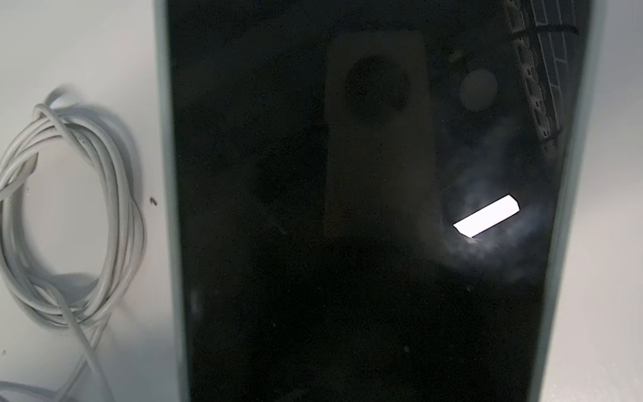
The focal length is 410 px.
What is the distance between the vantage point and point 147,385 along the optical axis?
255mm

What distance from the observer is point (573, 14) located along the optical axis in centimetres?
6.2

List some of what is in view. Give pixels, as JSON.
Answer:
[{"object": "phone", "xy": [368, 194]}]

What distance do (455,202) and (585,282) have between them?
0.14 m

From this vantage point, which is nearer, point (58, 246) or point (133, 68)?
point (133, 68)

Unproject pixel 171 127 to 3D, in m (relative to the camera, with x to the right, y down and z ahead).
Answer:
(-0.026, -0.012, 0.072)

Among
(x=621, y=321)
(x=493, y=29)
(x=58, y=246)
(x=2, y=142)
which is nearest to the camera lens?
(x=493, y=29)

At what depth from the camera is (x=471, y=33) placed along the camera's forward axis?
0.06 metres

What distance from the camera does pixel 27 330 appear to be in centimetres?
29.6

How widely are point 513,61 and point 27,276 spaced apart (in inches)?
13.22

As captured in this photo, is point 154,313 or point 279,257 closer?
point 279,257

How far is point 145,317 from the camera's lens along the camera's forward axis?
0.839 feet

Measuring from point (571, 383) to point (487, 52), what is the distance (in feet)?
0.53

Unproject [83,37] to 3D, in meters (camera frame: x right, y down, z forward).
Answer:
(-0.157, -0.101, 0.278)

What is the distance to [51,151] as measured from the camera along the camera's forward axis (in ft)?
0.94

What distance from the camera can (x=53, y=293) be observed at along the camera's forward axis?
0.939 feet

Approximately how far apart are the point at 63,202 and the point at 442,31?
0.29 meters

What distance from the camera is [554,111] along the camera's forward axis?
0.215 feet
